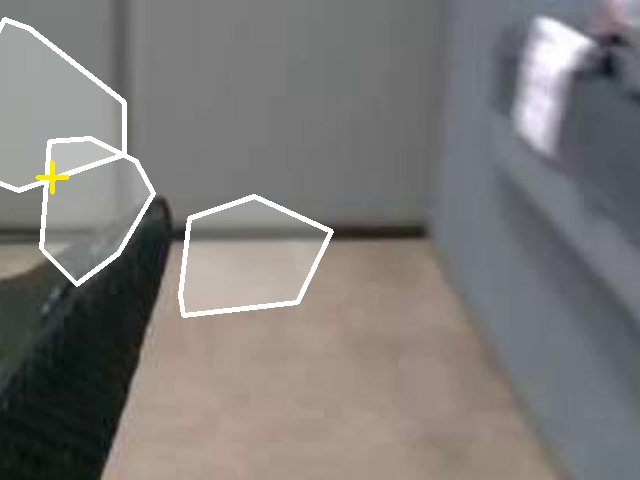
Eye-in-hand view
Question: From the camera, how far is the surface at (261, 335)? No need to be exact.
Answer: 0.89 m or so.

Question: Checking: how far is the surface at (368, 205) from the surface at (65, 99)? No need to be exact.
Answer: Looks like 0.42 m.

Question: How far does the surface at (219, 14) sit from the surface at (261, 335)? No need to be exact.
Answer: Around 0.32 m, point to point.

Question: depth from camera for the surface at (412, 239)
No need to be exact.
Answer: Maybe 1.15 m.

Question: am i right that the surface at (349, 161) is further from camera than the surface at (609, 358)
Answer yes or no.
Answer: yes

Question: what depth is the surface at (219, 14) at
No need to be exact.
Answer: Roughly 1.00 m.

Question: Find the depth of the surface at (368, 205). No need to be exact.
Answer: It's 1.13 m away.

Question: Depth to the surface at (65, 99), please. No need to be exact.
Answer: Roughly 0.99 m.

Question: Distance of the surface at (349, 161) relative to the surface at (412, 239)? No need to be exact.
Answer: I'd say 0.14 m.

